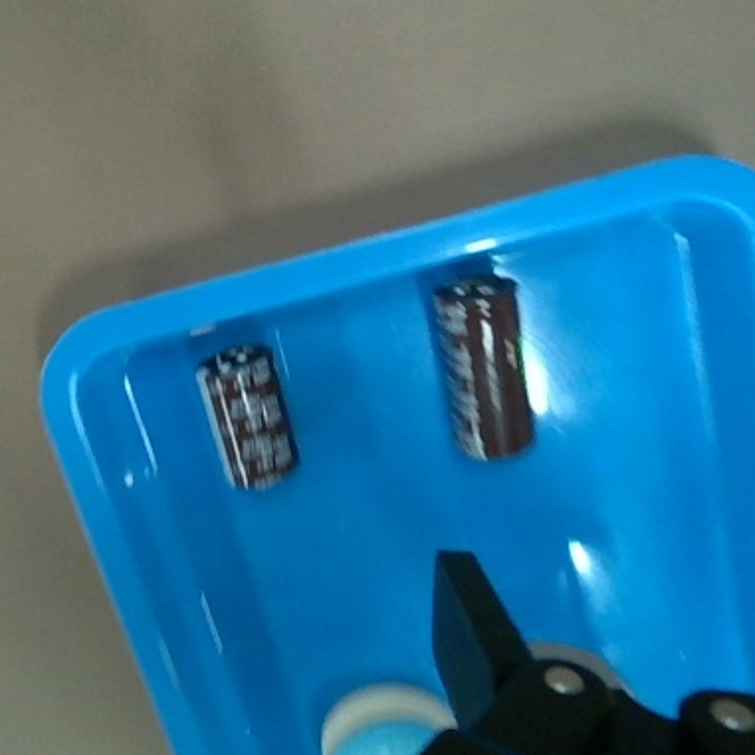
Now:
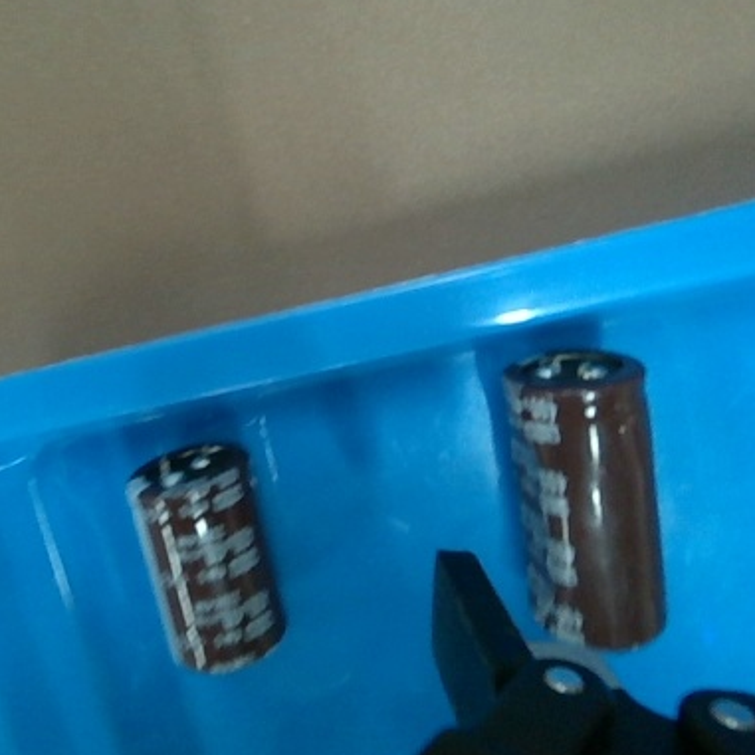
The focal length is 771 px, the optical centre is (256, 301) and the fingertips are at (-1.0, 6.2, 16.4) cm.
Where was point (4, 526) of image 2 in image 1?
[111, 406]
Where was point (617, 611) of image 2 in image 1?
[503, 435]
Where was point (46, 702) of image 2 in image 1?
[143, 519]
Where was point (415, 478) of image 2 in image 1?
[379, 361]
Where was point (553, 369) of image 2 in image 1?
[463, 288]
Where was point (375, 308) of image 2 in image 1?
[349, 254]
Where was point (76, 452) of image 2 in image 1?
[155, 355]
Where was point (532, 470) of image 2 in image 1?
[450, 351]
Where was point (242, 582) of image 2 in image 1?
[271, 430]
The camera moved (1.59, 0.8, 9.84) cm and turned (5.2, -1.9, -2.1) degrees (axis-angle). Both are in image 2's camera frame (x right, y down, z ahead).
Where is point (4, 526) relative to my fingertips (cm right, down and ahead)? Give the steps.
In image 1: (111, 406)
Lens distortion: small
Without the rotation = (111, 406) rotated by (-5.2, 1.9, 2.1) degrees = (130, 473)
Shift in x = 130 − 4 = 126 px
Pixels from centre = 130 − 256 = -126 px
Depth = (focal length × move right − pixels from centre × move ahead) / shift = (771 × 1.59 − (-126) × 9.84) / 126 = (1225.89 − (-1239.84)) / 126 = 2465.73 / 126 = 19.6 cm
Right of the camera = (x − centre x) × depth / focal length = (4 − 256) × 19.6 / 771 = -6.4 cm
Down from the camera = (y − centre y) × depth / focal length = (526 − 301) × 19.6 / 771 = 5.7 cm
From the fingertips = (right, down, depth) − fingertips = (-6.4, 5.7, 19.6) − (-1.0, 6.2, 16.4) = (-5.4, -0.5, 3.2) cm
Between the fingers? no
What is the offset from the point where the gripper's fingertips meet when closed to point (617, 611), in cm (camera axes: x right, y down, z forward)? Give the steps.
In image 1: (503, 435)
Lens distortion: small
Without the rotation = (503, 435) rotated by (-5.2, 1.9, 2.1) degrees = (530, 520)
Shift in y = 520 − 611 = -91 px
Pixels from centre = 520 − 301 = 219 px
Depth = (focal length × move down − pixels from centre × move ahead) / shift = (771 × 0.8 − 219 × 9.84) / (-91) = (616.8 − 2154.96) / (-91) = -1538.16 / (-91) = 16.9 cm
Right of the camera = (x − centre x) × depth / focal length = (617 − 256) × 16.9 / 771 = 7.9 cm
Down from the camera = (y − centre y) × depth / focal length = (611 − 301) × 16.9 / 771 = 6.8 cm
From the fingertips = (right, down, depth) − fingertips = (7.9, 6.8, 16.9) − (-1.0, 6.2, 16.4) = (8.9, 0.6, 0.5) cm
Between the fingers? no
